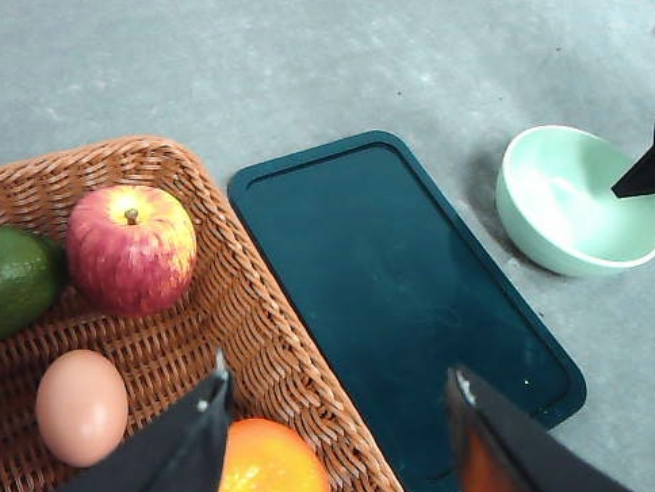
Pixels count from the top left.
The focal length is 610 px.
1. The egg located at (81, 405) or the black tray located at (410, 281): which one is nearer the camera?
the egg
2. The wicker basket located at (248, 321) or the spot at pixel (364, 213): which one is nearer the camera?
the wicker basket located at (248, 321)
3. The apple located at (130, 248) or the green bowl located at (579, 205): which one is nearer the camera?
the apple
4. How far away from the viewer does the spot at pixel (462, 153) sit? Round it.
0.55m
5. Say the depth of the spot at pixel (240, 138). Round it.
0.50m
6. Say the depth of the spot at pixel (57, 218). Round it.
0.39m
